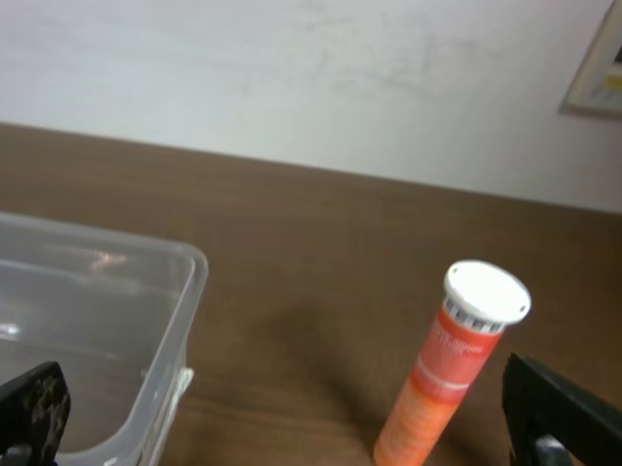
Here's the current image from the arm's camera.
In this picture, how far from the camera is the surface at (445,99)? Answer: 22.4 in
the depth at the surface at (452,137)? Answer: 23.6 in
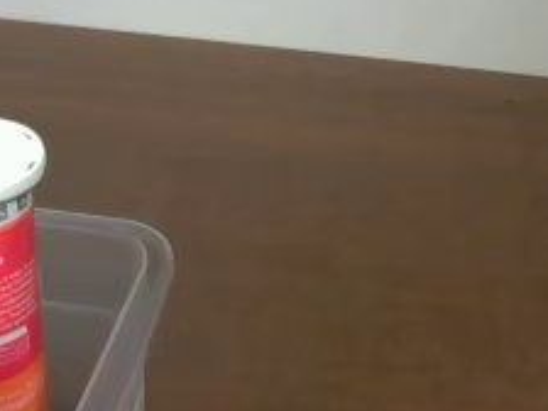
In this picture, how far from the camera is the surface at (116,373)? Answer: 8.1 in
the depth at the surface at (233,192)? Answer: 17.8 in
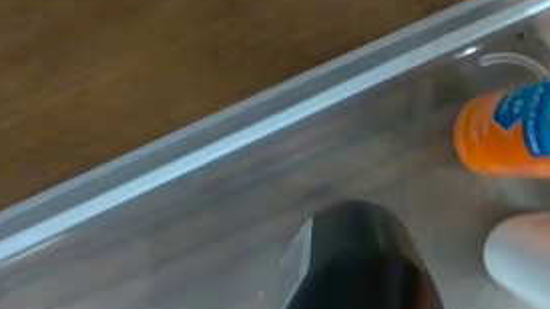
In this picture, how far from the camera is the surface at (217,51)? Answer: 8.4 in
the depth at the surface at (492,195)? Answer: 8.7 in
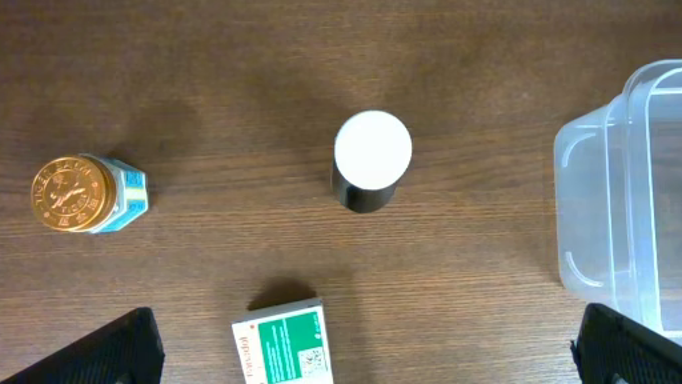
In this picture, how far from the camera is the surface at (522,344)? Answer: 10.6 in
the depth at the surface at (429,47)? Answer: 10.9 in
